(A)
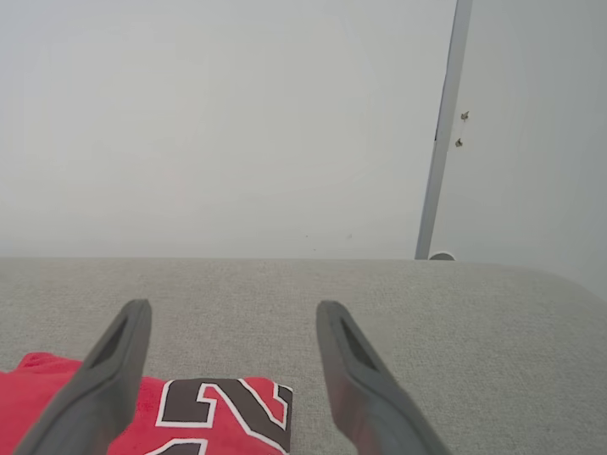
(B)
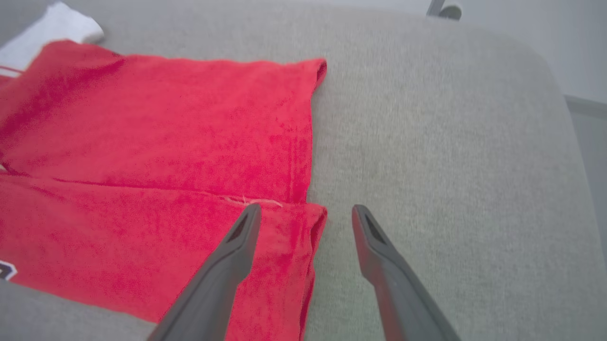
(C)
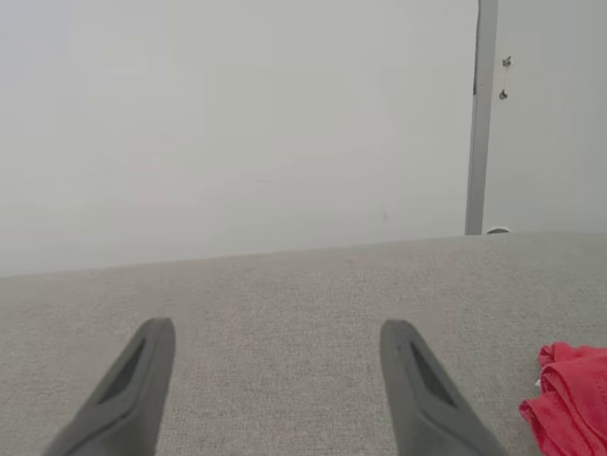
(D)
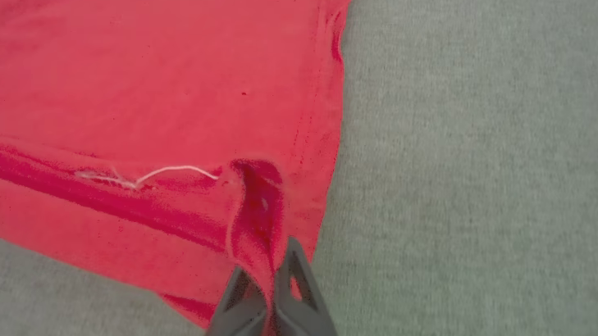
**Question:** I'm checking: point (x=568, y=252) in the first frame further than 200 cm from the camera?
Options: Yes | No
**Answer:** No

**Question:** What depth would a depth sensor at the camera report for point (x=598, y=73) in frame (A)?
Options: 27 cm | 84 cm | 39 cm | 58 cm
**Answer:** 58 cm

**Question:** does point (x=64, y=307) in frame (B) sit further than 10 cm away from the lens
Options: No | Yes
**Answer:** Yes

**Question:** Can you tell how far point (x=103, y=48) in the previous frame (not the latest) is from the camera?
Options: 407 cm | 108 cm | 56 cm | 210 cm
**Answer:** 56 cm

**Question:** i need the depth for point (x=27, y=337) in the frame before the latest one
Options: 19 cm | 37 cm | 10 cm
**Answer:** 37 cm

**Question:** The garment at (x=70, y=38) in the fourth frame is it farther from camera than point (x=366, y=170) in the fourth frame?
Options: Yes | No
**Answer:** Yes

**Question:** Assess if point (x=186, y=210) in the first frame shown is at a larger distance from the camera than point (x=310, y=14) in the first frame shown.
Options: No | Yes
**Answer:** Yes

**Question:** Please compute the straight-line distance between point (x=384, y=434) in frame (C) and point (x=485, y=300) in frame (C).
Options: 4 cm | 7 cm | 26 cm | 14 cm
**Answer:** 14 cm

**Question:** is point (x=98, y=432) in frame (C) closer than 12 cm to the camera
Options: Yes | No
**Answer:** Yes

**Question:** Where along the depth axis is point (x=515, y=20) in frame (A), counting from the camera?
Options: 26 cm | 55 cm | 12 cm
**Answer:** 55 cm

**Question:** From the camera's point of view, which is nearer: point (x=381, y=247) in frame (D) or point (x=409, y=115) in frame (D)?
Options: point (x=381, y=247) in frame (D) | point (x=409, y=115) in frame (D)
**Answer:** point (x=381, y=247) in frame (D)

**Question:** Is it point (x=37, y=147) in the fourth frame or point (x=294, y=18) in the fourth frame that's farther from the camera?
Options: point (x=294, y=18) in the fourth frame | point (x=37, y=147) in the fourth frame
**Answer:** point (x=294, y=18) in the fourth frame

